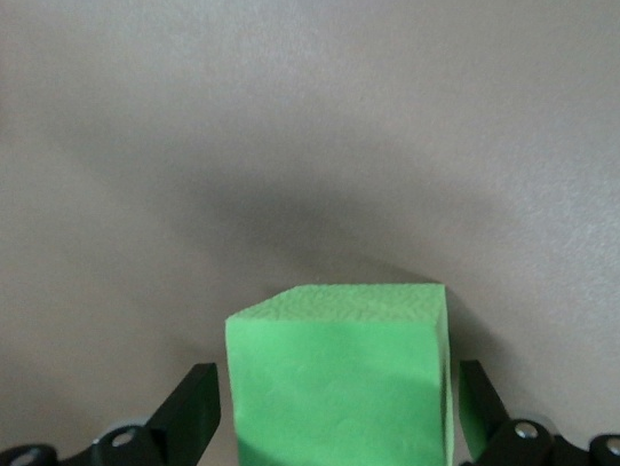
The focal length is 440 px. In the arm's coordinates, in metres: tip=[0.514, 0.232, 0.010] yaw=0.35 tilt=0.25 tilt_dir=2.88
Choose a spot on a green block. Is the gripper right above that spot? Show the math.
Green block: at (339, 392)
Where the gripper would land: (339, 371)
Gap right in the picture ≈ 0.014 m
Gap up in the picture ≈ 0.011 m (measured in the arm's xy plane; from this camera angle, the point appears below the landing spot)
Picture right, in the arm's axes = (cos(yaw), sin(yaw)) = (cos(0.35), sin(0.35)) = (0.939, 0.343)
Picture up, in the arm's axes = (-sin(yaw), cos(yaw)) = (-0.343, 0.939)
Move = gap right × picture right + gap up × picture up = 0.014 × (0.939, 0.343) + 0.011 × (-0.343, 0.939) = (0.009, 0.015) m
Target = tip + move = (0.514, 0.232) + (0.009, 0.015) = (0.523, 0.247) m
Distance to move = √(0.009² + 0.015²) = 0.017 m
Lined up (within 0.02 m)? 0.017 < 0.02, so yes
